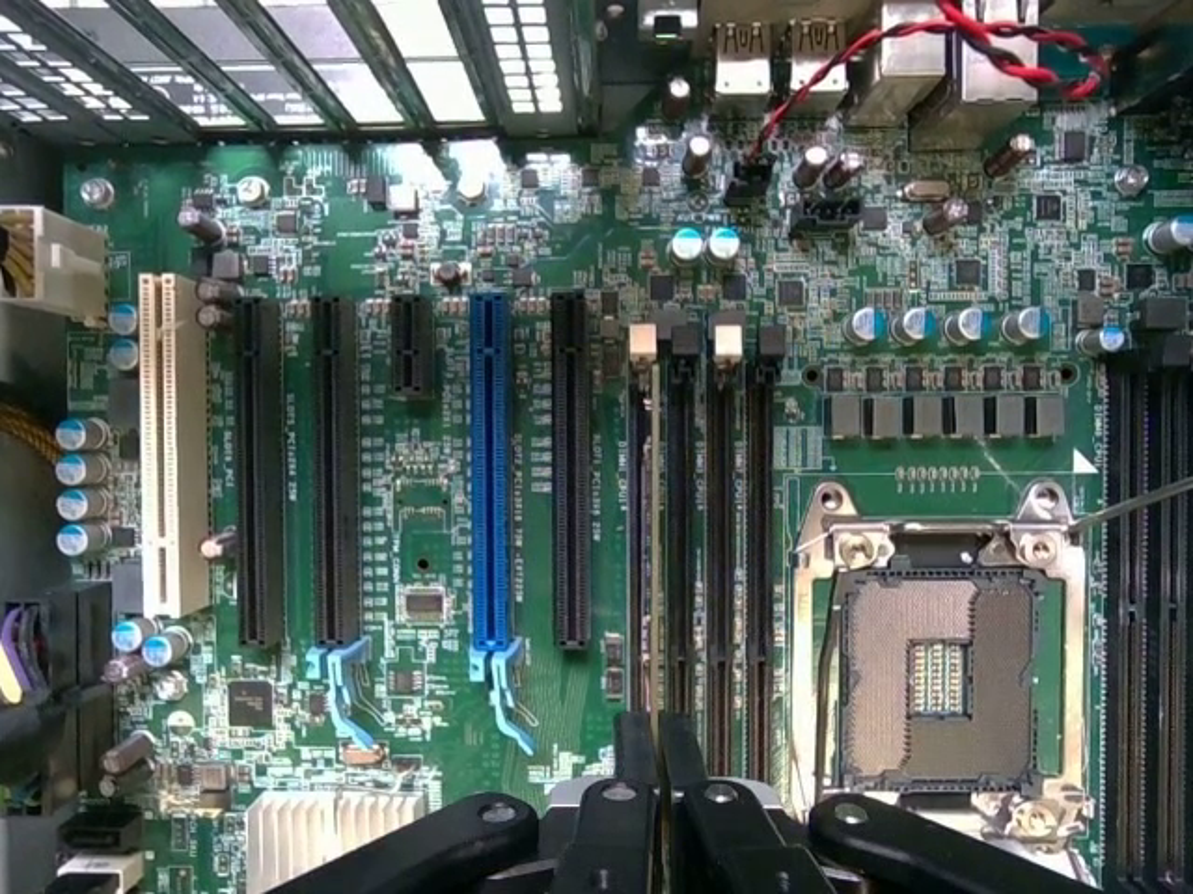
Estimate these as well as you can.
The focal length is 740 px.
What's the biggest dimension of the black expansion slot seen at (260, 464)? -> It's about 8.9 cm long.
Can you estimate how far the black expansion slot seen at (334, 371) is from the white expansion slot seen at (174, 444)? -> 4.3 cm
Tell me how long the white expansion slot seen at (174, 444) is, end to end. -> Estimated 8.5 cm.
